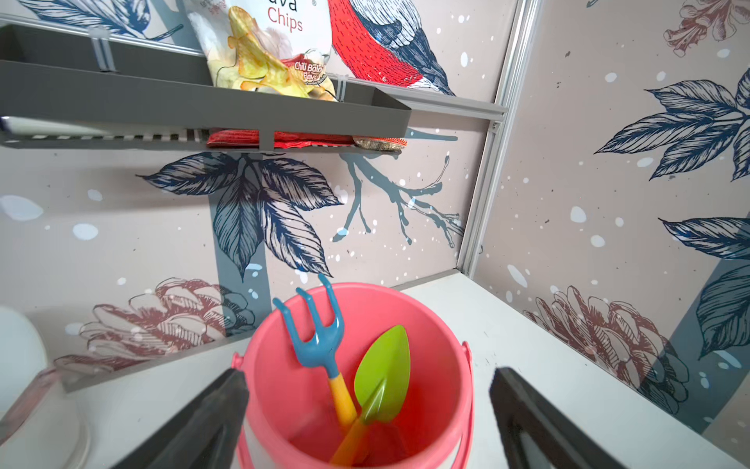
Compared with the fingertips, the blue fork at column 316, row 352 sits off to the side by 6.1 centimetres left.
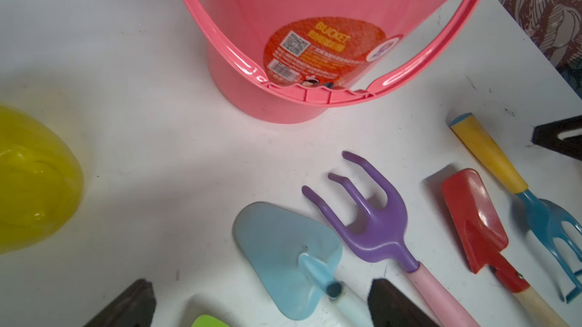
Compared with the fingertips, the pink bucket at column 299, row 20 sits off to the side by 2.0 centimetres right.
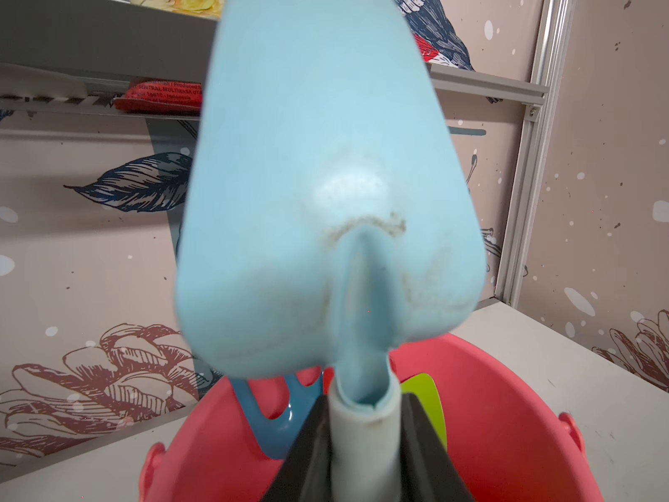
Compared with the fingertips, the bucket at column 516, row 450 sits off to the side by 9.0 centimetres right.
